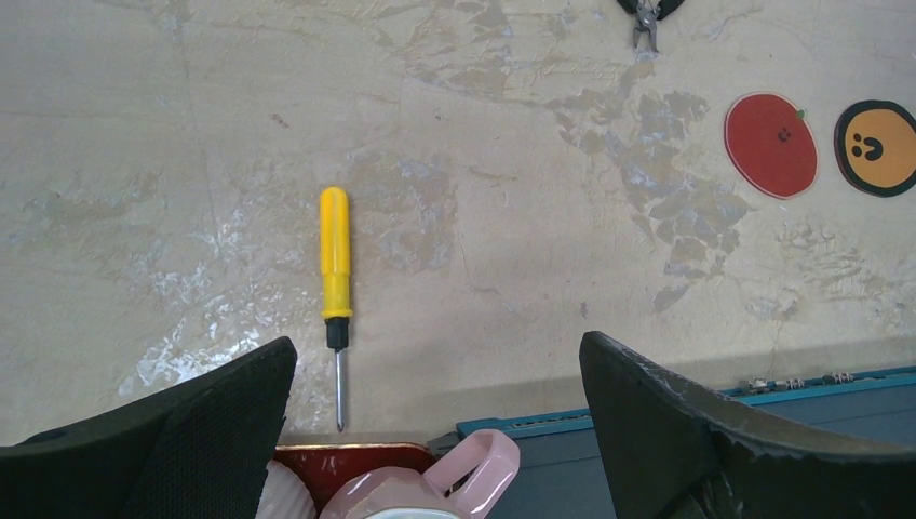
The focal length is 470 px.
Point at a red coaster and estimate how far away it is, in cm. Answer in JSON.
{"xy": [771, 148], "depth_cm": 36.4}
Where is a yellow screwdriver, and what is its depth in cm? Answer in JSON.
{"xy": [332, 205], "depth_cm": 28.6}
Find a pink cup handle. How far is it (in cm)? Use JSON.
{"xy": [475, 496], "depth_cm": 19.5}
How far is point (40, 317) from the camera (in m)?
0.26
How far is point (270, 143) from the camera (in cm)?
30.0
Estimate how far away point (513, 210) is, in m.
0.32
